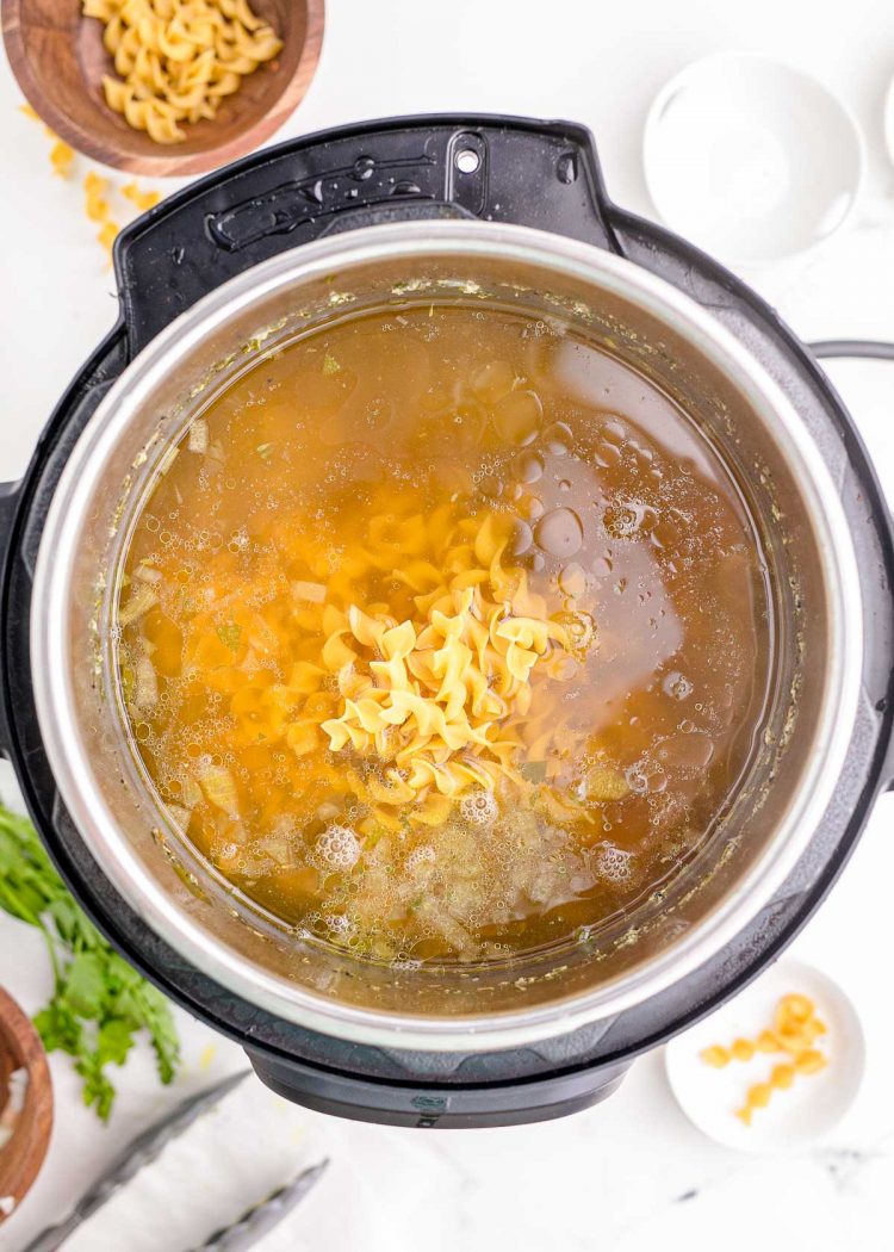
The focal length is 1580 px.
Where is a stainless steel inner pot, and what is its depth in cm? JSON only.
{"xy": [795, 677], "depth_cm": 48.6}
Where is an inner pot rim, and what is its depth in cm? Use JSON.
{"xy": [61, 679], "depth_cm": 46.2}
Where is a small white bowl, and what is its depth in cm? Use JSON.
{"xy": [751, 157], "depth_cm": 60.0}
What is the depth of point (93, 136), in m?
0.56
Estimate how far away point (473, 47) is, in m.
0.58
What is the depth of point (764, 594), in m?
0.50
